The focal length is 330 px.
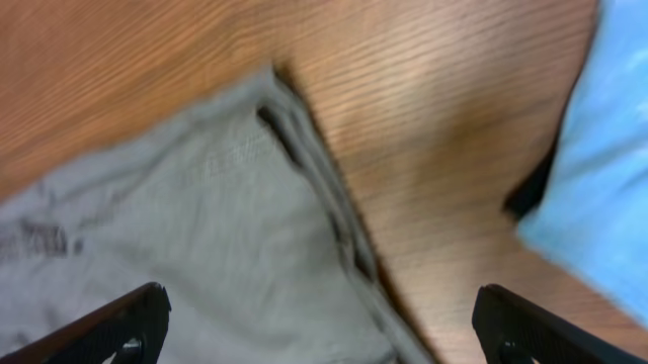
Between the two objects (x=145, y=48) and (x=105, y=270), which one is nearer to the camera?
(x=145, y=48)

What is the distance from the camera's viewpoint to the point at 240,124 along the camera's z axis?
0.214m

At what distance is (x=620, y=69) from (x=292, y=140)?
0.160m

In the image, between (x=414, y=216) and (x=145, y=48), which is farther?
(x=145, y=48)

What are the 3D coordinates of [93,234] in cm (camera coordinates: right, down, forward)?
(-20.5, 4.9, 29.4)

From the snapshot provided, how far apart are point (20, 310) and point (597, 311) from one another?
0.534 meters

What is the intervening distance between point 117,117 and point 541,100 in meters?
0.276

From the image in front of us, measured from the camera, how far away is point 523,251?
0.174 meters

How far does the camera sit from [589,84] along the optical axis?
14.2cm

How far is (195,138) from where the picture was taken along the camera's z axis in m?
0.228

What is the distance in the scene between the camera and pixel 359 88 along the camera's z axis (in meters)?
0.183

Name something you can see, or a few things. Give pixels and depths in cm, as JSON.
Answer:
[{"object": "grey cloth", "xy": [203, 233], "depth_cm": 24.8}]

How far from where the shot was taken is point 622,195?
13.9 centimetres

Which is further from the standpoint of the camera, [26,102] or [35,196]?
[35,196]

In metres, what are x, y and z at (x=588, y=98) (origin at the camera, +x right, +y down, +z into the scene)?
(0.117, -0.036, 0.143)

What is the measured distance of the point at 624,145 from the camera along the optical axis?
138 millimetres

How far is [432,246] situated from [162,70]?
210 mm

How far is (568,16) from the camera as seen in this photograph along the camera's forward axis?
144 mm
